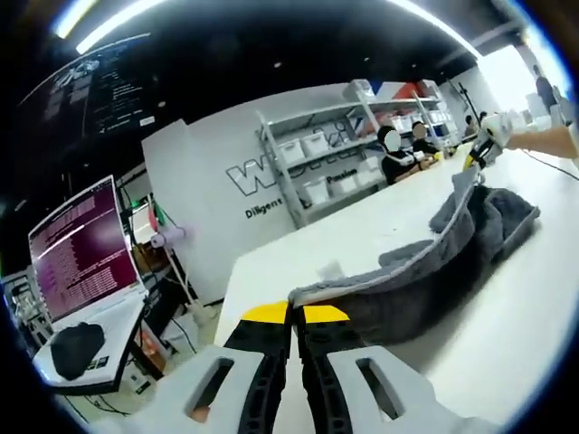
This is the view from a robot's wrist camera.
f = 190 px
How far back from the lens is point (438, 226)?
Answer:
Approx. 12.4 inches.
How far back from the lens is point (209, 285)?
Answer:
Approx. 93.9 inches.
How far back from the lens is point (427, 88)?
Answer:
Approx. 123.6 inches.
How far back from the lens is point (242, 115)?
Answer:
Approx. 101.0 inches.
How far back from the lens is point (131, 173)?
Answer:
Approx. 100.8 inches.
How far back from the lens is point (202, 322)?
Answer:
Approx. 71.8 inches.
